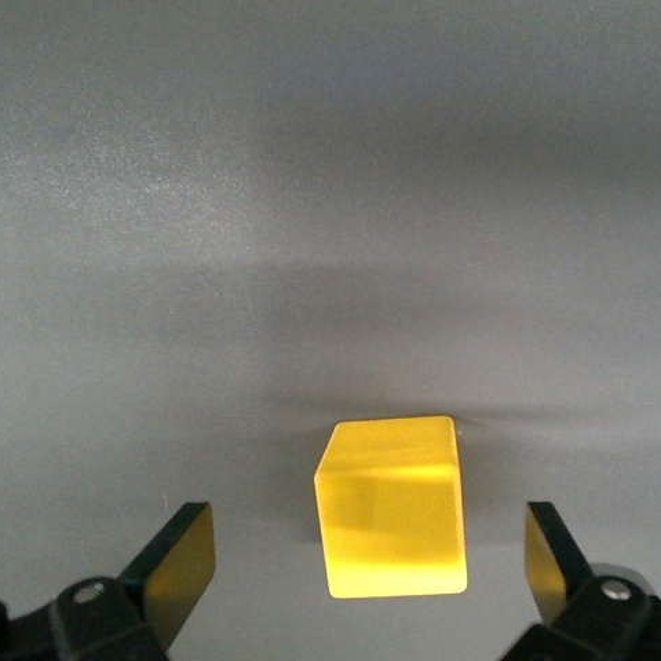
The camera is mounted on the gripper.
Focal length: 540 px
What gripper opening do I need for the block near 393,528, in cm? About 5.0 centimeters
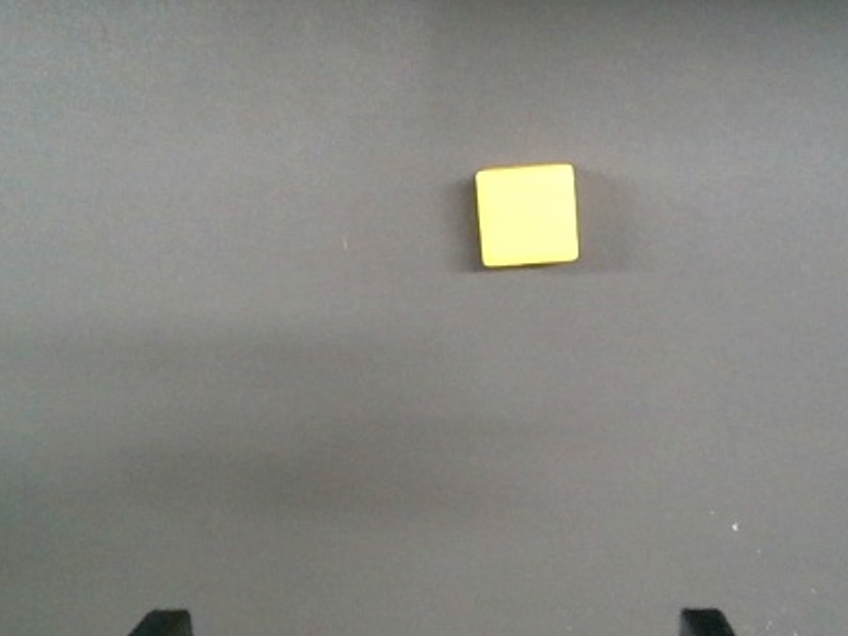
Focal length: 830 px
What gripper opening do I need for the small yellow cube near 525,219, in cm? About 5.1 centimeters
